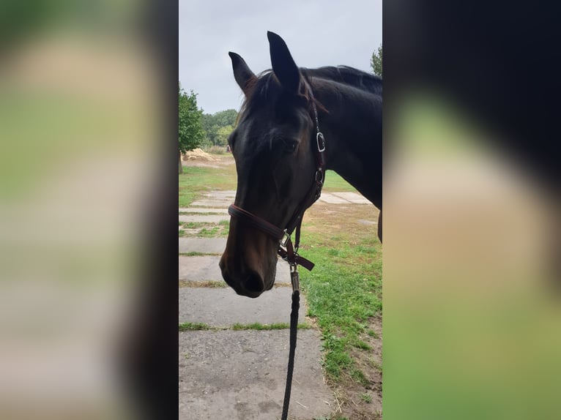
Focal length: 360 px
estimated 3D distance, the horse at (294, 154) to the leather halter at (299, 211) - 6.7 inches
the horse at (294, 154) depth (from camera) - 37.6 inches
